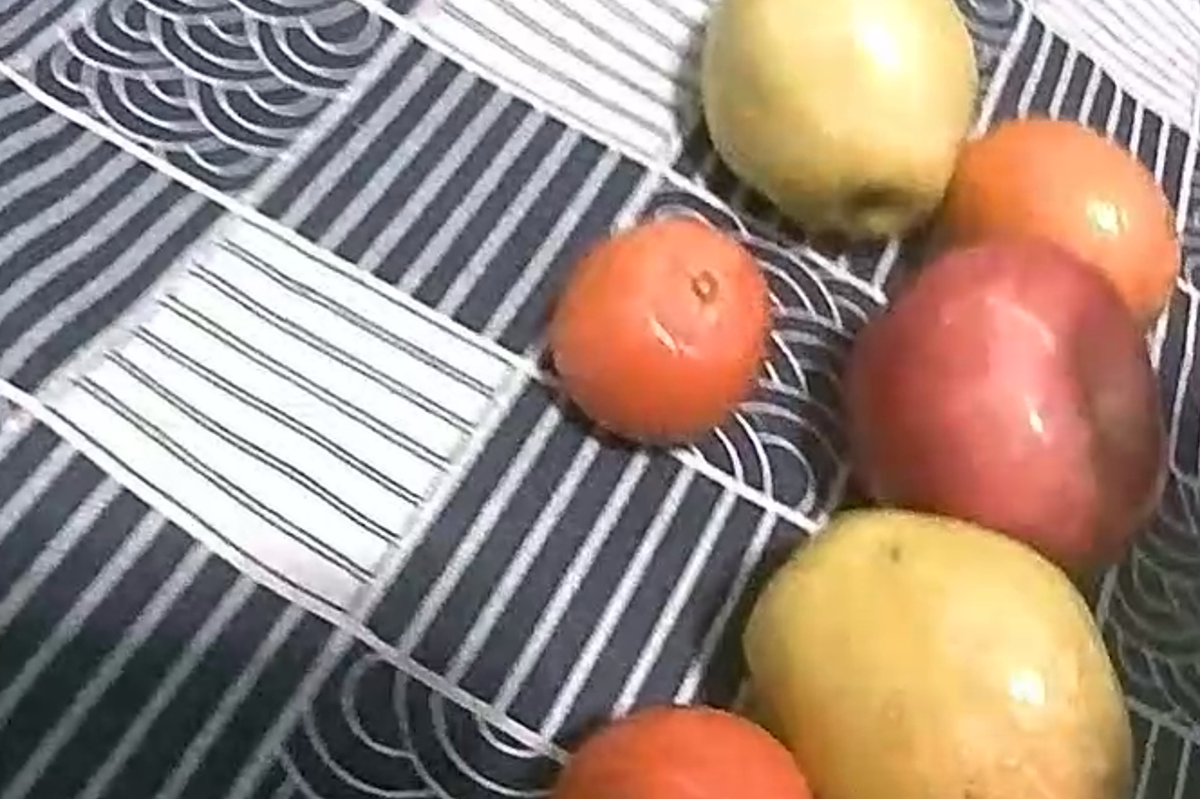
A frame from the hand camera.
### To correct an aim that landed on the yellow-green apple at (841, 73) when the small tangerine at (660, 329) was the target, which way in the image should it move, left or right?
left

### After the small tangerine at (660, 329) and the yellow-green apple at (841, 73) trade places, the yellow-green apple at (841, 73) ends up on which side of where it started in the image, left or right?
left

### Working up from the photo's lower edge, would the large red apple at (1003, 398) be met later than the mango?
yes

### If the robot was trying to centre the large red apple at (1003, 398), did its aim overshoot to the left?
yes

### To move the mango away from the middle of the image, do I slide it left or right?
right

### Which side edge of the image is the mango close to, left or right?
right

